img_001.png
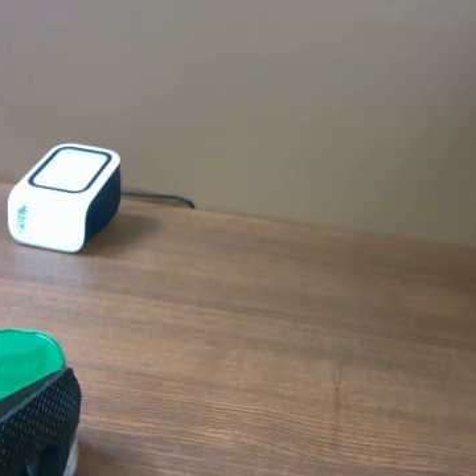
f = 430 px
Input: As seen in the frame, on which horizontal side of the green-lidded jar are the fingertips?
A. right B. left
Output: A
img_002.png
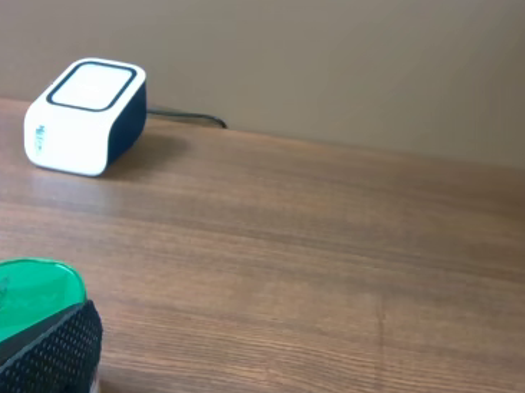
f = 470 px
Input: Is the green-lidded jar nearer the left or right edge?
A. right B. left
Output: B
